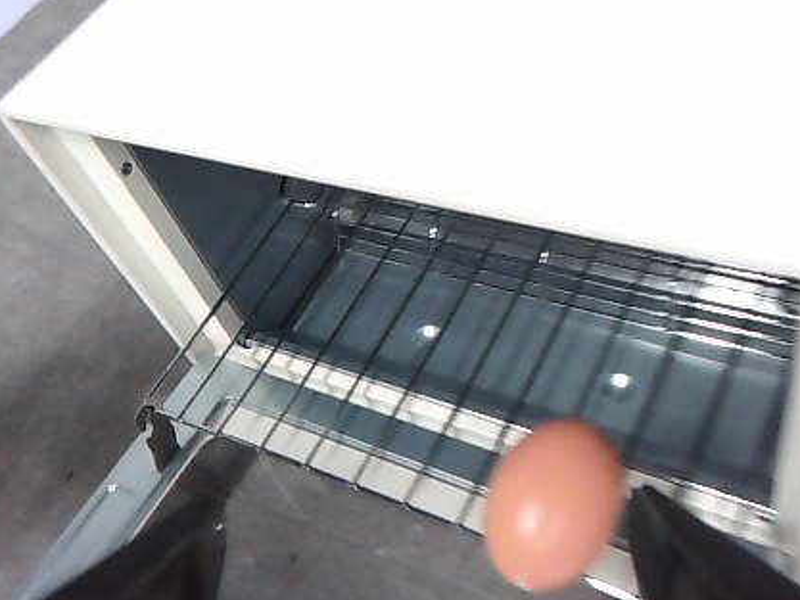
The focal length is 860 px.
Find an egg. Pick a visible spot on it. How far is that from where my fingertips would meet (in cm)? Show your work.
Where the fingertips would meet: pixel (432, 517), depth ≈ 12.3 cm
Egg: pixel (555, 507), depth ≈ 29.3 cm
Forward = object depth − fingertip depth = 29.3 − 12.3 = 17.0 cm
Right of the fingertips ≈ 4.3 cm
Down from the fingertips ≈ 3.7 cm
Distance = √(forward² + right² + down²) = √(17.0² + 4.3² + 3.7²) = 17.9 cm
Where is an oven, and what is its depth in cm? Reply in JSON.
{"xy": [603, 66], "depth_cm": 25.3}
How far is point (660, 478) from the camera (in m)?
0.323
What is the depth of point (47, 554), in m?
0.437
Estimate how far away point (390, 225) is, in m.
0.495
